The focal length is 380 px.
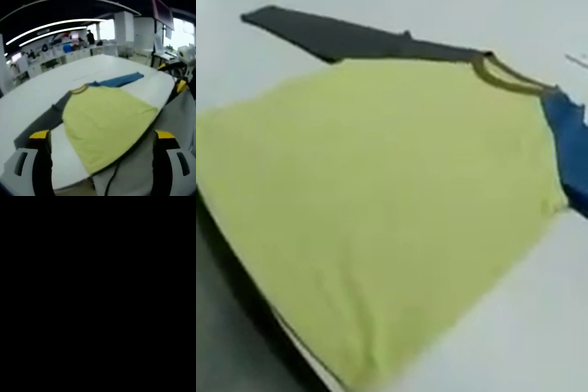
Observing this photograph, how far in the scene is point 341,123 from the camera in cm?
41.9

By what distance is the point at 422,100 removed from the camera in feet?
1.495

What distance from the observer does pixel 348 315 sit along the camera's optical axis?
0.884 ft

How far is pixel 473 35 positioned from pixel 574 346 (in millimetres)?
522

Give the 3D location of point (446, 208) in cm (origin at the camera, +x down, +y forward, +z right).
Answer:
(1.2, 34.0, 4.8)

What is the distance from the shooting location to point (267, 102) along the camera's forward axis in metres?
0.446

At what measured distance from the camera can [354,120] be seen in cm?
42.4

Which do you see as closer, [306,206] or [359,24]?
[306,206]

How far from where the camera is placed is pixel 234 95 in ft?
1.523

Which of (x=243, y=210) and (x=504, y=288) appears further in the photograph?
(x=243, y=210)

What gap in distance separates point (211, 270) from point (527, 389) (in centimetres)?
26.7

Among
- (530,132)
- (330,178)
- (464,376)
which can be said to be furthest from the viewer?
(530,132)

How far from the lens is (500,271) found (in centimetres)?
29.5

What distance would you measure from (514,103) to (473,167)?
0.447ft

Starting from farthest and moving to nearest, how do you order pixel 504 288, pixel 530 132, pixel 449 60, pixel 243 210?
pixel 449 60, pixel 530 132, pixel 243 210, pixel 504 288

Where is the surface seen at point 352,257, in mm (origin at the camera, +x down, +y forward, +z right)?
(50, 304, -32)

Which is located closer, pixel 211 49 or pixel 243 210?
pixel 243 210

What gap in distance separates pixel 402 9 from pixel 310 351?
0.635 meters

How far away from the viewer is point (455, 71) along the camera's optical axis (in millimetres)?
505

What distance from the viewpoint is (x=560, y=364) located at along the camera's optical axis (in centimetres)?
24.0

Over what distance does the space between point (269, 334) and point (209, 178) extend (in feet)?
0.579

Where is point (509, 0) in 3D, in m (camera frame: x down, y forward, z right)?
(-0.425, 0.738, 0.262)

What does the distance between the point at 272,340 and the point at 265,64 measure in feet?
1.329
